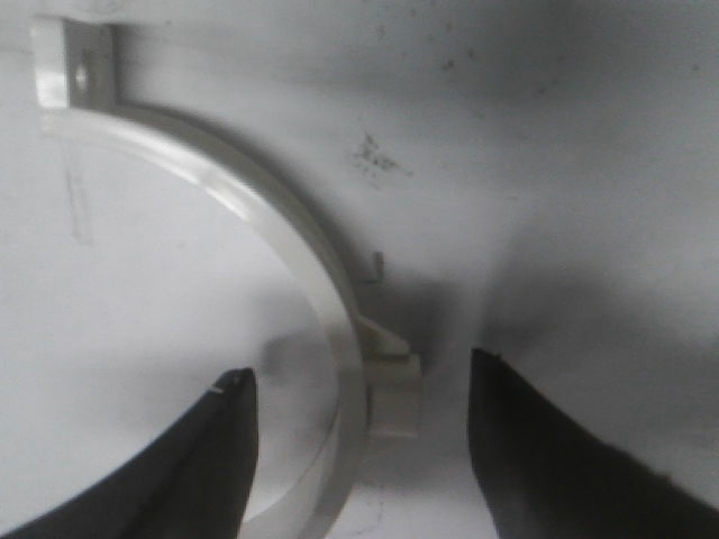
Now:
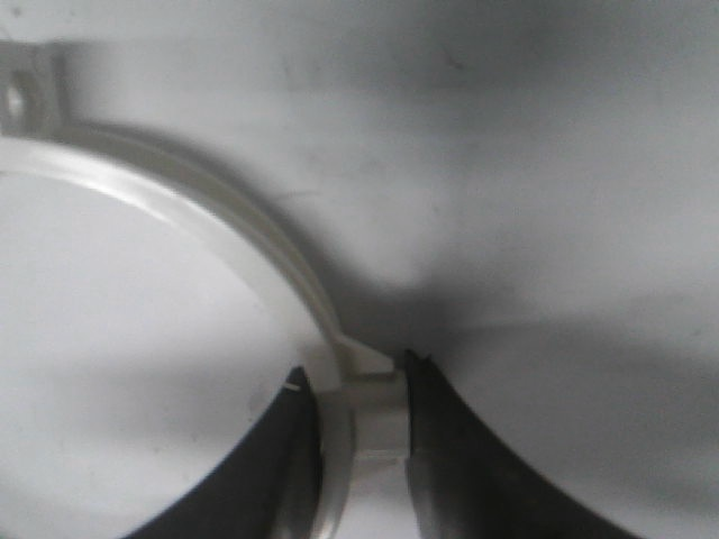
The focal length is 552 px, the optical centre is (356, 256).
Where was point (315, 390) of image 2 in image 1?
on the gripper
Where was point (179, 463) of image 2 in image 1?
out of view
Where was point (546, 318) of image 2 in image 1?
out of view
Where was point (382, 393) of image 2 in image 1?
moved
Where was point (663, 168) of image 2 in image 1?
out of view
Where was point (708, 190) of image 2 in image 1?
out of view
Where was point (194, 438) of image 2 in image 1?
out of view
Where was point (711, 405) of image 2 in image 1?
out of view
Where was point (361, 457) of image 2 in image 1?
moved
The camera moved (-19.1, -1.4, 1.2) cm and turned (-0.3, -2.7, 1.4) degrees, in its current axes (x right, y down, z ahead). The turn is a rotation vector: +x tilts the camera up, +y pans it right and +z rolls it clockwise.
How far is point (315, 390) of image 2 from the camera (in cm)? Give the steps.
In image 1: it moves with the camera, so can't triangulate
Depth by eye: about 10.5 cm
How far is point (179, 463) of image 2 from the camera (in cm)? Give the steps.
In image 1: out of view, so can't triangulate
Depth by eye: about 13.6 cm
